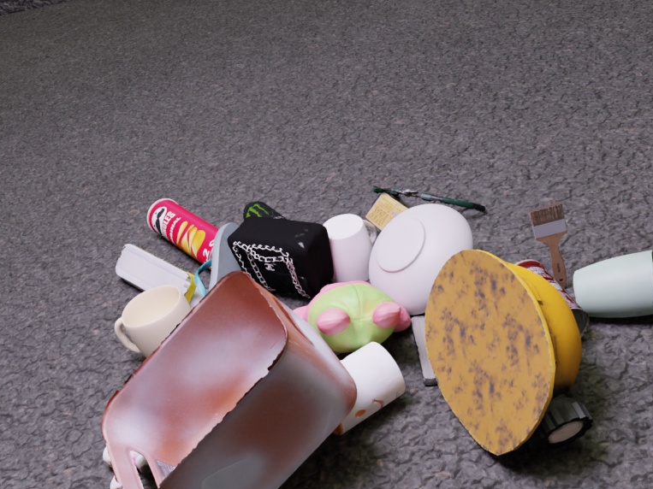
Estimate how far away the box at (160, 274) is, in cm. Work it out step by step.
Edge pixels: (118, 257), (201, 298)
Real size parallel to the image plane ≈ 15.7 cm
Apparent size = √((201 − 118)² + (298 − 257)²) = 93 px
Focal length ≈ 790 px
Depth = focal length × real size / apparent size = 790 × 15.7 / 93 = 133.4 cm
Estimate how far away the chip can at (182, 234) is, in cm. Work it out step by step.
Edge pixels: (149, 208), (213, 247)
Real size parallel to the image plane ≈ 13.4 cm
Apparent size = √((213 − 149)² + (247 − 208)²) = 75 px
Depth = focal length × real size / apparent size = 790 × 13.4 / 75 = 141.1 cm
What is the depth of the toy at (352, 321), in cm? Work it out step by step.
Edge pixels: (326, 286), (381, 343)
Real size parallel to the image plane ≈ 11.2 cm
Apparent size = √((381 − 326)² + (343 − 286)²) = 79 px
Depth = focal length × real size / apparent size = 790 × 11.2 / 79 = 112.0 cm
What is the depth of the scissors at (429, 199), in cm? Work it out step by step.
Edge pixels: (372, 190), (485, 207)
Real size parallel to the image plane ≈ 19.4 cm
Apparent size = √((485 − 372)² + (207 − 190)²) = 114 px
Depth = focal length × real size / apparent size = 790 × 19.4 / 114 = 134.4 cm
